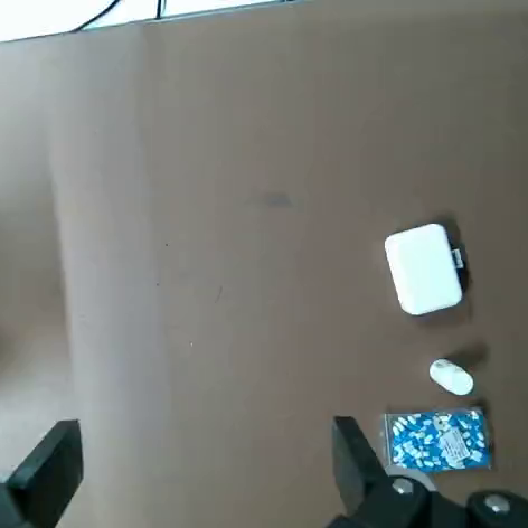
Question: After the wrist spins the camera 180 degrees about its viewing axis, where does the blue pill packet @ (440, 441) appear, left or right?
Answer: Left

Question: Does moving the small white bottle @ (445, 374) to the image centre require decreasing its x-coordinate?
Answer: Yes

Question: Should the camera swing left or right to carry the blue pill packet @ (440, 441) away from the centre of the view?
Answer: Left

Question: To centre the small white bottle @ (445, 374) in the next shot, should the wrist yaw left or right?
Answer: Right

